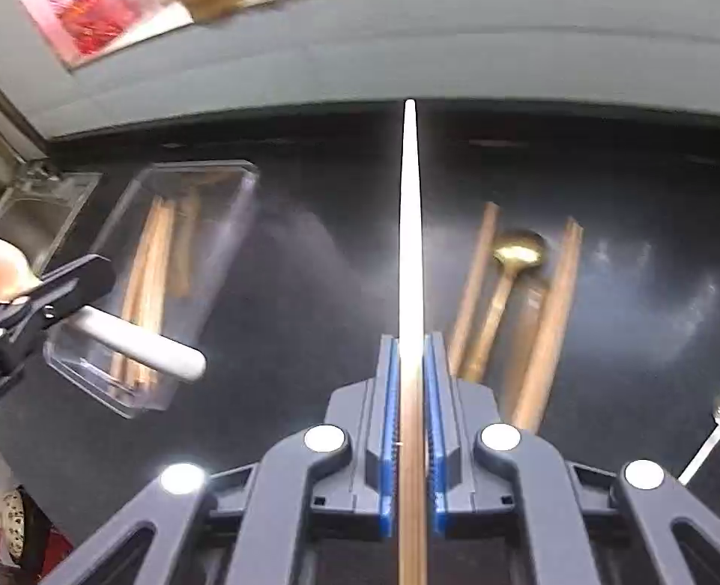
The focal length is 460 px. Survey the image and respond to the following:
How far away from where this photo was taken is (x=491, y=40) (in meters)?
0.32

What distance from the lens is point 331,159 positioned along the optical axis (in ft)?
1.55

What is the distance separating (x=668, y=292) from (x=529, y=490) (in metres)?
0.29

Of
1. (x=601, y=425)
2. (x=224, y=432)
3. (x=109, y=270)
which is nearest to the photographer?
(x=109, y=270)

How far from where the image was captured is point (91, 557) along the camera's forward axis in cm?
5.3

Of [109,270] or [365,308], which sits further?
[365,308]

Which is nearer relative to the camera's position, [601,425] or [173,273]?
[601,425]

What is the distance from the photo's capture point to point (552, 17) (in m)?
0.28

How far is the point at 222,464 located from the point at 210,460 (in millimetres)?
14

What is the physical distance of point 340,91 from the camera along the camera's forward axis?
17.24 inches

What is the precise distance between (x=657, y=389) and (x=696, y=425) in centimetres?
3.9

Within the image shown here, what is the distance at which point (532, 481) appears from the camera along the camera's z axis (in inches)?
2.70

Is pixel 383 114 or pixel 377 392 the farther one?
pixel 383 114

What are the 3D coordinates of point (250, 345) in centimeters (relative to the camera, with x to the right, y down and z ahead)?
(-9.5, 4.7, 39.2)

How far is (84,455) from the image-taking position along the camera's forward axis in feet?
1.32

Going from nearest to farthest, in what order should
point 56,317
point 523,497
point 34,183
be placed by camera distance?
1. point 523,497
2. point 56,317
3. point 34,183

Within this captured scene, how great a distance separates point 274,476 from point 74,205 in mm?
753

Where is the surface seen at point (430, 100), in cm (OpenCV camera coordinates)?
(6.5, -18.1, 40.5)

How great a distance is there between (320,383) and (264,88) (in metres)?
0.33

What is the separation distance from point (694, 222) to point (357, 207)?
0.30 metres

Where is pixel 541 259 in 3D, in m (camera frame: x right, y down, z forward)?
(0.137, -0.023, 0.330)

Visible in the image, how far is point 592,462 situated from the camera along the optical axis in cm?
25.3

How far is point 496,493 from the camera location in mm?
72
